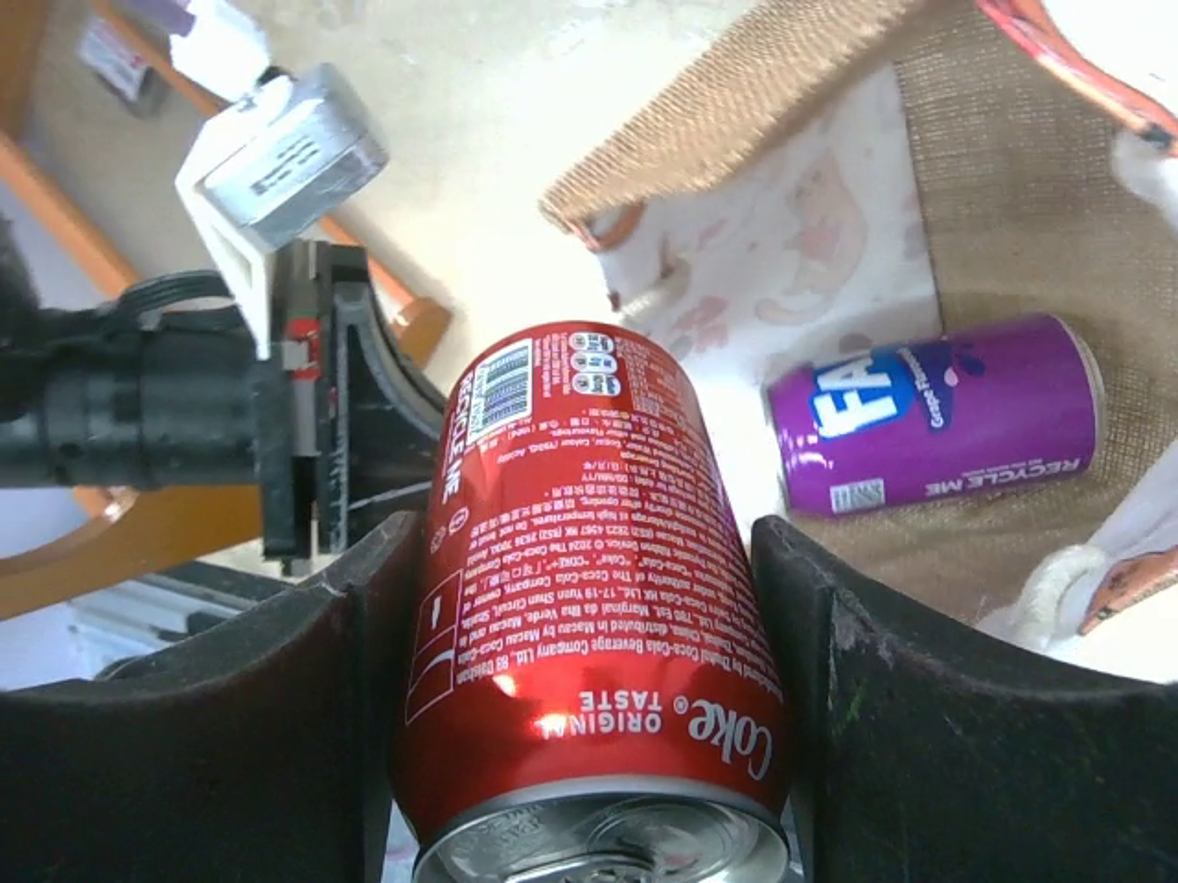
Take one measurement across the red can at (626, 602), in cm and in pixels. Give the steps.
True span: about 5.4 cm
Opposite edges: (418, 602), (755, 602)
Span in pixels = 755 - 418 = 337 px
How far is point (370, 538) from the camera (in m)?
0.125
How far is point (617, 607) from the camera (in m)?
0.098
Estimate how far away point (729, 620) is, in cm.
10.6
